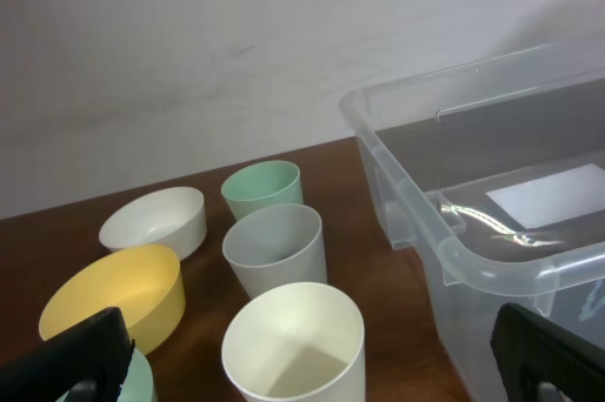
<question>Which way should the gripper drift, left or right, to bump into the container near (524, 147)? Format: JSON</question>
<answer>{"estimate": "right"}</answer>
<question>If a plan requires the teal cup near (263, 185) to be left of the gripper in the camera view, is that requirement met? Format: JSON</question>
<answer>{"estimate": "yes"}</answer>
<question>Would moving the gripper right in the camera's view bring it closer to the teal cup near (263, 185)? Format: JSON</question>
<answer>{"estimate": "no"}</answer>
